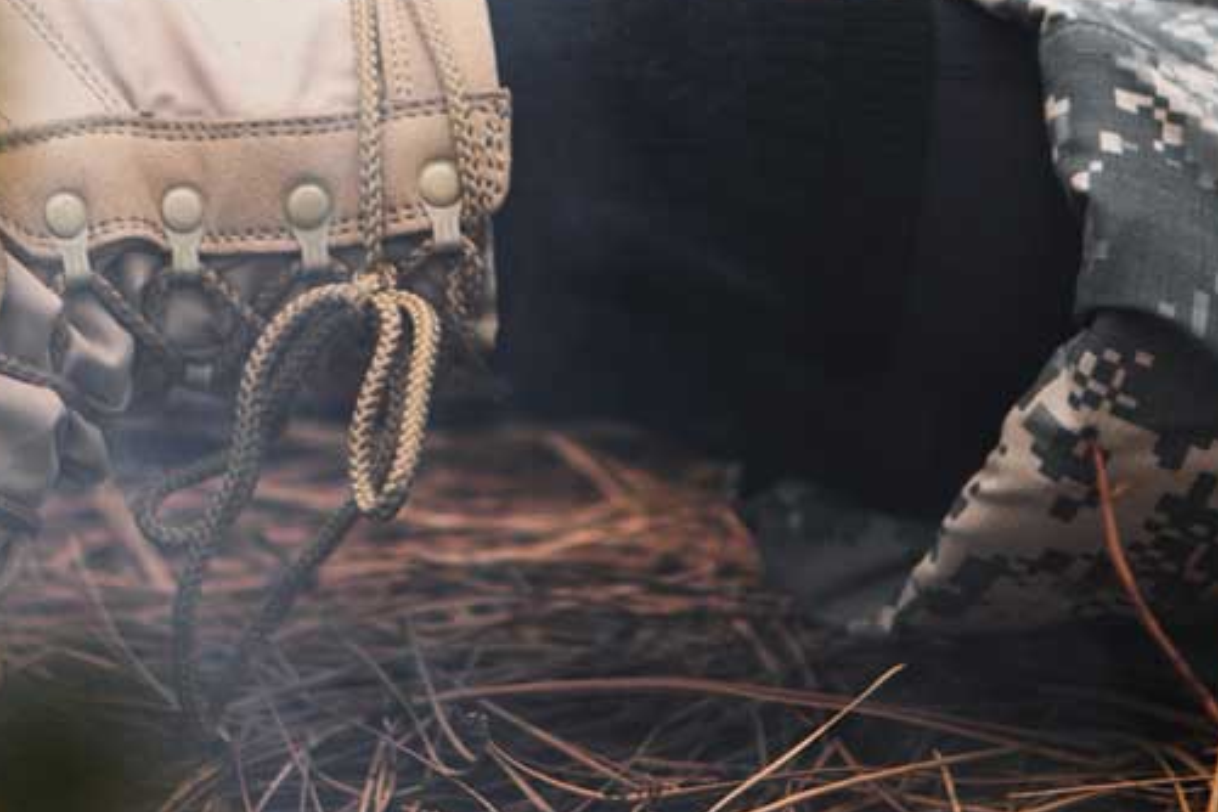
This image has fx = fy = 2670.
What's the depth to the black sock?
A: 218.0 centimeters
B: 65.0 centimeters
C: 119.0 centimeters
Answer: B
How far away from the viewer does the boot tongue located at [1, 426] sit?
A: 99.2 centimeters
B: 39.3 centimeters
C: 24.8 centimeters
D: 62.5 centimeters
Answer: D
